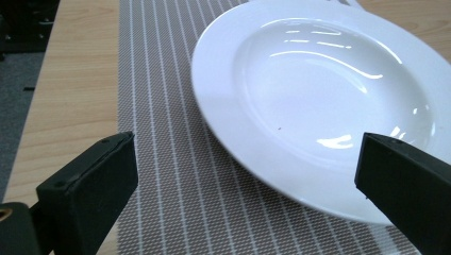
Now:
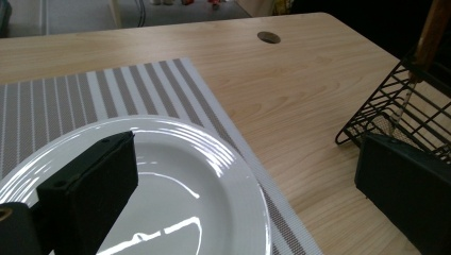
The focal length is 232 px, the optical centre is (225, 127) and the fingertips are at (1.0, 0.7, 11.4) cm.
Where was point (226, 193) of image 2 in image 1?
[415, 79]
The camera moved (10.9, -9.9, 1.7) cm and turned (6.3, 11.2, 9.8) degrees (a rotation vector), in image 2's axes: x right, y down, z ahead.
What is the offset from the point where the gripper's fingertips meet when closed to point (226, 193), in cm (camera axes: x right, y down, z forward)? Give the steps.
In image 1: (415, 79)
Lens distortion: small
Corrected for the turn = (415, 79) rotated by (-6.3, -11.2, -9.8) degrees = (339, 86)
Shift in x = 339 - 226 = 113 px
Pixels from centre = 339 - 225 = 114 px
Depth = (focal length * move right - pixels from centre * move ahead) / shift = (232 * 10.9 - 114 * 1.7) / 113 = (2528.8 - 193.8) / 113 = 2335 / 113 = 20.7 cm
Right of the camera = (x - centre x) * depth / focal length = (226 - 225) * 20.7 / 232 = 0.1 cm
Down from the camera = (y - centre y) * depth / focal length = (193 - 127) * 20.7 / 232 = 5.9 cm
From the fingertips = (right, down, depth) - fingertips = (0.1, 5.9, 20.7) - (1.0, 0.7, 11.4) = (-0.9, 5.2, 9.3) cm
Between the fingers? no
